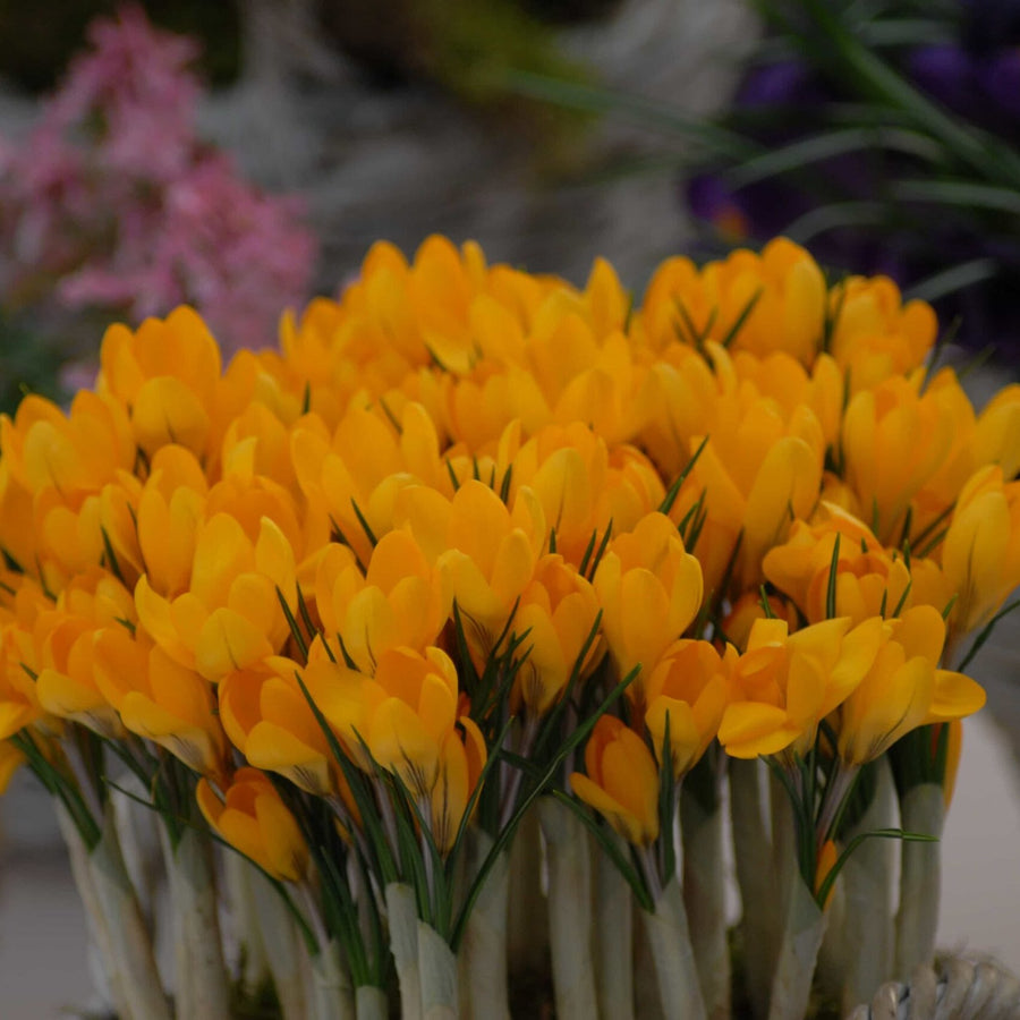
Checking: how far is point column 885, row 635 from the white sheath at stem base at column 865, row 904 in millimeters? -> The vector from point column 885, row 635 to the white sheath at stem base at column 865, row 904 has a length of 80 mm.
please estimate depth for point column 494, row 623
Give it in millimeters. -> The distance between the lens and point column 494, row 623 is 379 mm.
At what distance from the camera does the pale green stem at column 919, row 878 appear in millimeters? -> The camera is separated from the pale green stem at column 919, row 878 by 432 mm.
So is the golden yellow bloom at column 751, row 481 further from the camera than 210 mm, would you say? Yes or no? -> Yes.
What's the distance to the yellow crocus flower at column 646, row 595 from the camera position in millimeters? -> In this image, the depth of the yellow crocus flower at column 646, row 595 is roughly 376 mm.
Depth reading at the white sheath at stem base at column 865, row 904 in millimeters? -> The depth of the white sheath at stem base at column 865, row 904 is 430 mm.
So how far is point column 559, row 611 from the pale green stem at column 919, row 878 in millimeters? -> The straight-line distance between point column 559, row 611 and the pale green stem at column 919, row 878 is 111 mm.
